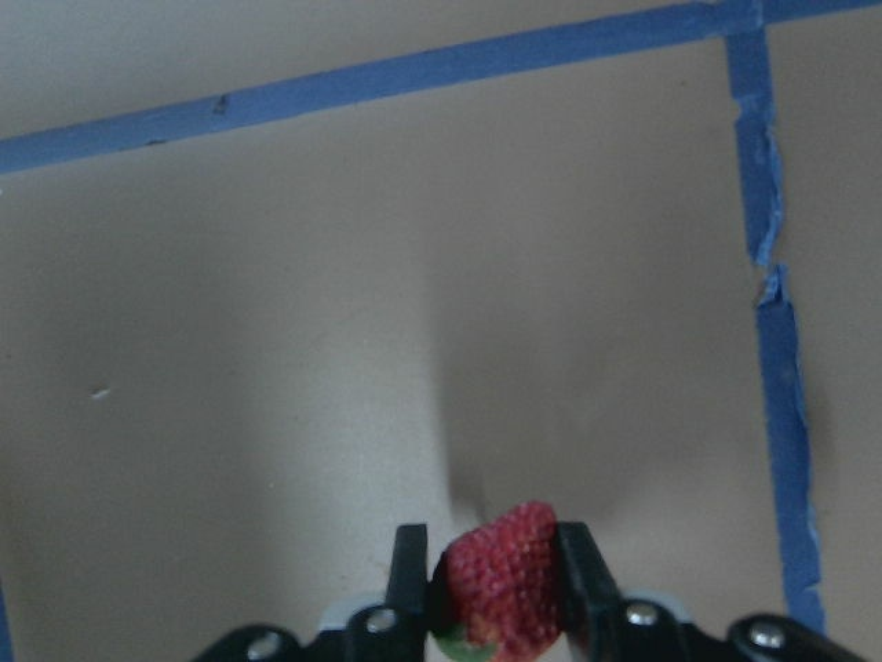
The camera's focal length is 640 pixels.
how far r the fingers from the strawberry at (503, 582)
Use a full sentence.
From the fingertips, the distance to the strawberry at (503, 582) comes to 2.8 centimeters.
